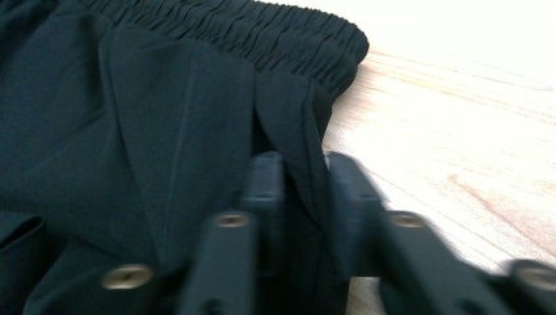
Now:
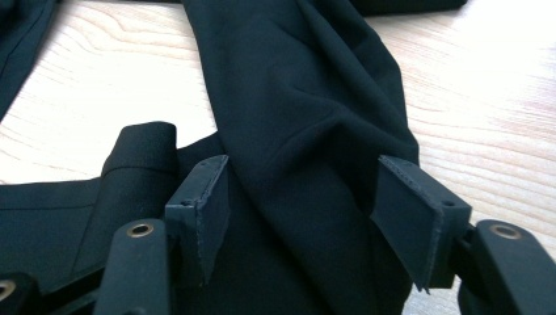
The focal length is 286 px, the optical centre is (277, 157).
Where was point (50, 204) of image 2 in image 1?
out of view
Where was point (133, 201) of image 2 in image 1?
moved
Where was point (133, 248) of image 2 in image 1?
on the gripper
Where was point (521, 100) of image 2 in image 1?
out of view
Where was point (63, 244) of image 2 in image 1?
out of view
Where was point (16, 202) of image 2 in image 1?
out of view
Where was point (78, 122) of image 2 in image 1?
out of view
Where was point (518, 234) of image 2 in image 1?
on the gripper
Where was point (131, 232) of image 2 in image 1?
on the gripper
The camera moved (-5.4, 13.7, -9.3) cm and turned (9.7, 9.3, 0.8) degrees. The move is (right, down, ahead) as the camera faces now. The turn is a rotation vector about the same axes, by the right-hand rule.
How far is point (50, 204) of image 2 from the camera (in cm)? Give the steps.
Match in image 1: out of view, so can't triangulate
Estimated depth ≈ 12.3 cm
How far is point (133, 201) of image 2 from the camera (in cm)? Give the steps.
Match in image 1: it moved, so can't triangulate
Estimated depth ≈ 9.5 cm
